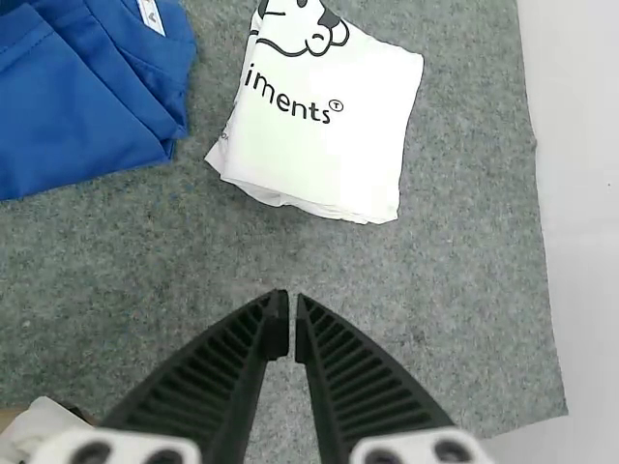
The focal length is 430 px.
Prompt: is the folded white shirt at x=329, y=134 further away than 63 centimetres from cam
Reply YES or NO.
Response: NO.

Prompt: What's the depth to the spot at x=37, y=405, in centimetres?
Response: Approximately 19.9 centimetres.

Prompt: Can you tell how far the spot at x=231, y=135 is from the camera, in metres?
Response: Approximately 0.287 metres.

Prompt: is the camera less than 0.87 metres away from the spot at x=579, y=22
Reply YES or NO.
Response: YES.

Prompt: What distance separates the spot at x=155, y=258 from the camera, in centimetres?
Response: Approximately 27.3 centimetres.

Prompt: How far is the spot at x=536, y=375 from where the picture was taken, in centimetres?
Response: Approximately 45.4 centimetres.

